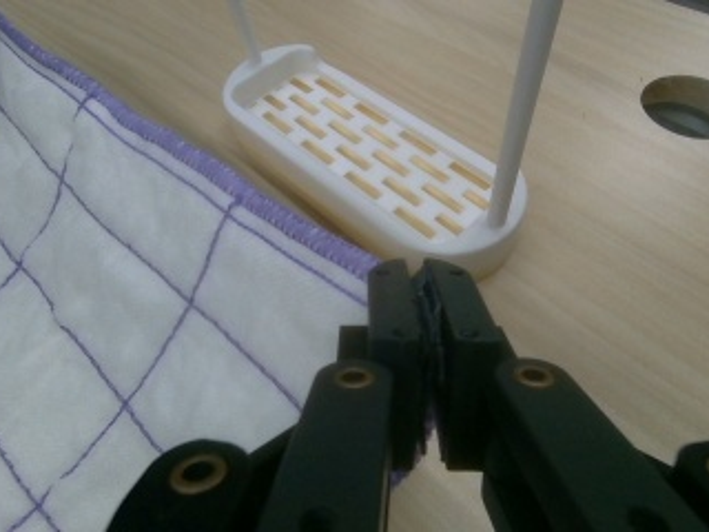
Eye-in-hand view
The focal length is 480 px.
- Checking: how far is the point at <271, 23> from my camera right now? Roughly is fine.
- 319 millimeters
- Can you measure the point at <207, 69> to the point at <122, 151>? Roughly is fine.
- 119 millimeters
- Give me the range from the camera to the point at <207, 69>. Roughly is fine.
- 297 millimeters
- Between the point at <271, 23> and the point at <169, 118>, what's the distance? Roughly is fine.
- 102 millimeters
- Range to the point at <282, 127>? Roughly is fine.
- 244 millimeters
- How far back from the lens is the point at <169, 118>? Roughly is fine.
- 275 millimeters
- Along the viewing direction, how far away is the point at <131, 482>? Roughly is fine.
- 170 millimeters
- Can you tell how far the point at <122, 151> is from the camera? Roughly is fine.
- 204 millimeters
